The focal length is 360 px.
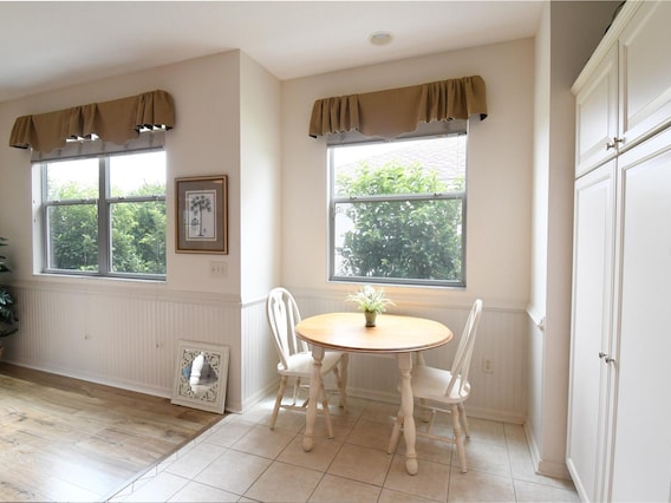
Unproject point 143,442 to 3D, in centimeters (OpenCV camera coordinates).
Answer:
(-121, 120, 224)

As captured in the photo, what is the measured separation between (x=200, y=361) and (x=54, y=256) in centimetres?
205

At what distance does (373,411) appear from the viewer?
2.66 m

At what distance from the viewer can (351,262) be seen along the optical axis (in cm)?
301

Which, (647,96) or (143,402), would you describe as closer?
(647,96)

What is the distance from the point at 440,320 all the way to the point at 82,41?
3215mm

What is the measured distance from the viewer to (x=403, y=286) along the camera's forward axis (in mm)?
2771

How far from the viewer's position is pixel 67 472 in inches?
75.0

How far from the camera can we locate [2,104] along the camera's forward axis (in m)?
3.52

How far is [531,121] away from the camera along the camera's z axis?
2.43 meters

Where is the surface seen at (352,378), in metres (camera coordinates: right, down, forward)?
(0.14, 1.04, 2.93)

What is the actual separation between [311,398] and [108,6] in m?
2.62

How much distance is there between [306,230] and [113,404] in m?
2.02

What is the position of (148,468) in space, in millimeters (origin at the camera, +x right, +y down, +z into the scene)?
(-1052, 1218, 1998)

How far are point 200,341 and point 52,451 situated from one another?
1.03 m

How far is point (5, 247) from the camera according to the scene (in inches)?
141

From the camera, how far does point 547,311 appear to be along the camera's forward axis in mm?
1933

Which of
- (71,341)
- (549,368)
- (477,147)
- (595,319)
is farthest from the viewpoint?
(71,341)

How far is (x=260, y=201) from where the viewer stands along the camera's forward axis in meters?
2.83

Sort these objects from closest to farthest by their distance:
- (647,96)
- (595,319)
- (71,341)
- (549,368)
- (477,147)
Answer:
1. (647,96)
2. (595,319)
3. (549,368)
4. (477,147)
5. (71,341)

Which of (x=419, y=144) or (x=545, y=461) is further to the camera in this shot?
(x=419, y=144)

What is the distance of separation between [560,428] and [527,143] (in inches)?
69.8

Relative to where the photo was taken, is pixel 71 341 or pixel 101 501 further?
pixel 71 341
